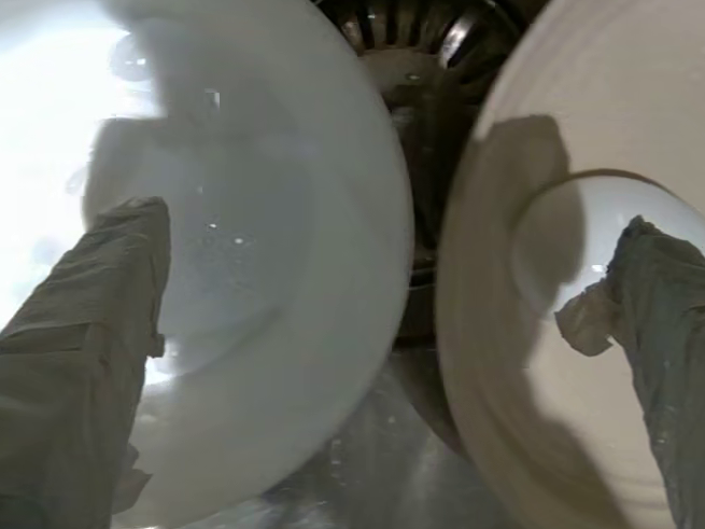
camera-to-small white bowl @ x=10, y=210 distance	16.9 cm
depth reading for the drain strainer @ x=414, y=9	17.8 cm
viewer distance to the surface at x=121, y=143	17.2 cm
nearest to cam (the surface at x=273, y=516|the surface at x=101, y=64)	the surface at x=101, y=64
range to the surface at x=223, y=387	18.8 cm
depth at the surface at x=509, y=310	20.1 cm
